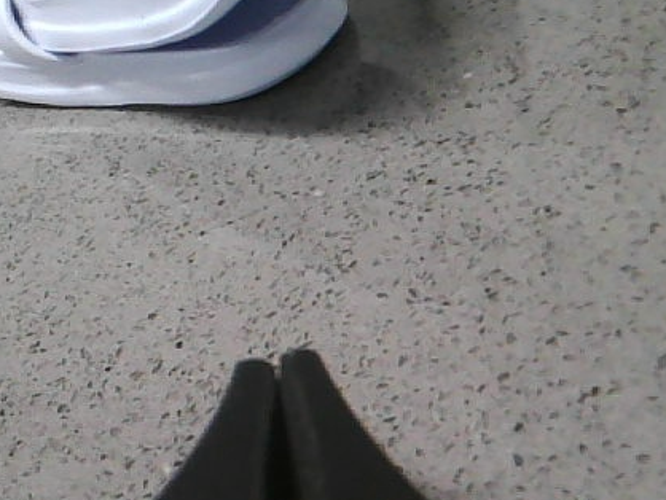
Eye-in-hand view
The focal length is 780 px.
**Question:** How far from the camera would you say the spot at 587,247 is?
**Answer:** The depth is 19.5 cm.

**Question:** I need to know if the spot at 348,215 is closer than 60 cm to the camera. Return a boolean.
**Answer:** true

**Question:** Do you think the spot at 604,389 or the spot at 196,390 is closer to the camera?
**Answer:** The spot at 604,389 sits closer.

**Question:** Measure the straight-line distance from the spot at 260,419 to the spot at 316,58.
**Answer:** ~22.3 cm

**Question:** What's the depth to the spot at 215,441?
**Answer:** I'd say 8.9 cm.

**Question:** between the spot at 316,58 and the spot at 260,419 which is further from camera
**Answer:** That's the spot at 316,58.

